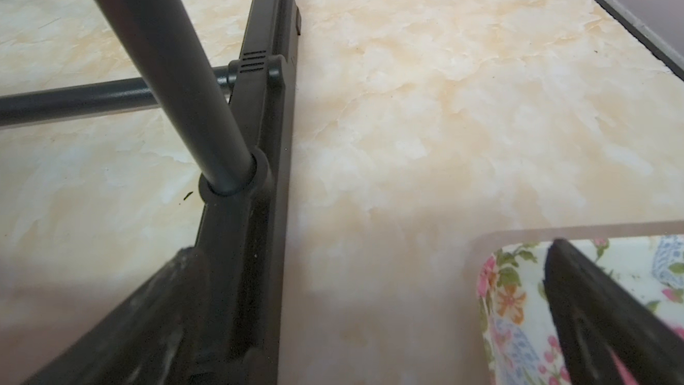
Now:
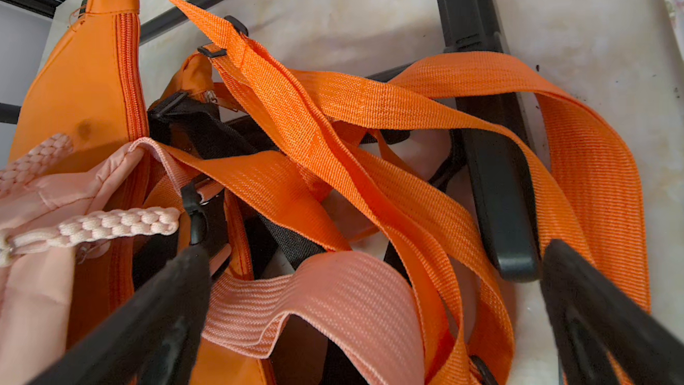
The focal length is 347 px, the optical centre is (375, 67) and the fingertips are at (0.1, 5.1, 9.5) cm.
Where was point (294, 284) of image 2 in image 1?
out of view
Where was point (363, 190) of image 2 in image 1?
out of view
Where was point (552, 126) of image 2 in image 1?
out of view
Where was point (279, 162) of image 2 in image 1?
out of view
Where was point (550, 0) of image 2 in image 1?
[352, 284]
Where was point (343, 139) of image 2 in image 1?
out of view
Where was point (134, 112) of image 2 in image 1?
out of view
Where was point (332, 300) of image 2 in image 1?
out of view
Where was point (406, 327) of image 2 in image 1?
out of view
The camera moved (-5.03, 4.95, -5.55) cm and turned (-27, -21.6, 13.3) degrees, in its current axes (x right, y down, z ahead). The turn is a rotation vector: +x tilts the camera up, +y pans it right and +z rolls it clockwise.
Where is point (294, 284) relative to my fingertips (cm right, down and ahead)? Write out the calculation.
Match in image 1: out of view, so can't triangulate
Depth by eye ≈ 17.8 cm
Right of the camera ≈ -4.1 cm
Down from the camera ≈ 10.4 cm
Offset = (right, down, depth) − fingertips = (-4.1, 10.4, 17.8) − (0.1, 5.1, 9.5) = (-4.2, 5.3, 8.3) cm
Would closing now pinch that exact spot? no
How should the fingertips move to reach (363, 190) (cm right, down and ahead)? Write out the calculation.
Match in image 1: out of view, so can't triangulate
Depth by eye ≈ 18.8 cm
Right of the camera ≈ -0.6 cm
Down from the camera ≈ 6.2 cm
Offset = (right, down, depth) − fingertips = (-0.6, 6.2, 18.8) − (0.1, 5.1, 9.5) = (-0.7, 1.1, 9.3) cm
Would closing now pinch that exact spot? no
